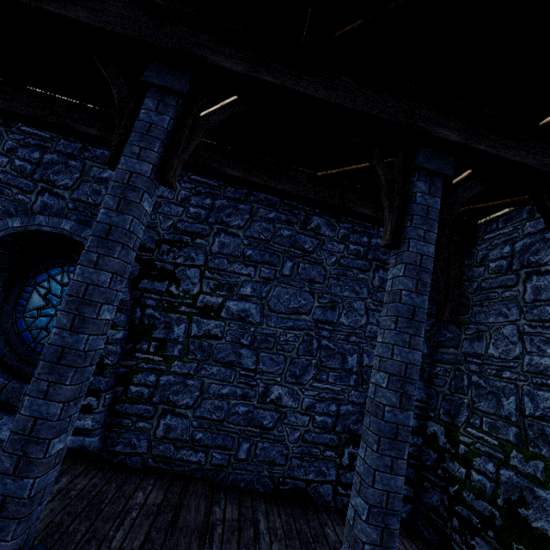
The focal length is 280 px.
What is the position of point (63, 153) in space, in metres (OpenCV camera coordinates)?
(-4.34, -2.49, 5.64)

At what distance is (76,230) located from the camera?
5.30 m

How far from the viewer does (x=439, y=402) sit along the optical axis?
17.4 feet

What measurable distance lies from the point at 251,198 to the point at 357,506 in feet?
17.3

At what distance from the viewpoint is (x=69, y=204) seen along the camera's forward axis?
547 centimetres

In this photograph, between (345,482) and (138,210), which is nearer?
(138,210)

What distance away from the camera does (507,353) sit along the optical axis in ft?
14.2

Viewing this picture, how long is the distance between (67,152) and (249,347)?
546 centimetres

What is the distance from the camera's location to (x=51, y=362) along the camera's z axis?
98.1 inches

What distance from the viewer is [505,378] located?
4.26 metres

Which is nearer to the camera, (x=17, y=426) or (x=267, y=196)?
(x=17, y=426)

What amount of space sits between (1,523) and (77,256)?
530 centimetres

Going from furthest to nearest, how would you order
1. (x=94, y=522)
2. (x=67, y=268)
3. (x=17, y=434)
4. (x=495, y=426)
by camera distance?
1. (x=67, y=268)
2. (x=495, y=426)
3. (x=94, y=522)
4. (x=17, y=434)

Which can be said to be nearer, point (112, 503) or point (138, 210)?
point (138, 210)

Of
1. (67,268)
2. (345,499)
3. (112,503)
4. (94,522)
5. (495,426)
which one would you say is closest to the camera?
(94,522)

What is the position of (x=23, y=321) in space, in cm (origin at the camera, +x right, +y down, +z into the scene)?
(-549, 102, 601)

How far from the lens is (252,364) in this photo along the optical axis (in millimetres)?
5363

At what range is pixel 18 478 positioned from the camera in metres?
2.30

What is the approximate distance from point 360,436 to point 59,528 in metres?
4.73

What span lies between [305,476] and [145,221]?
17.1 ft

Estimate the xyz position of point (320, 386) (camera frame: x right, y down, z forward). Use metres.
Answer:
(0.91, 2.21, 5.45)

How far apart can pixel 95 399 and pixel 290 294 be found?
3933 millimetres

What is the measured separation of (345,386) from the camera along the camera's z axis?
18.1ft
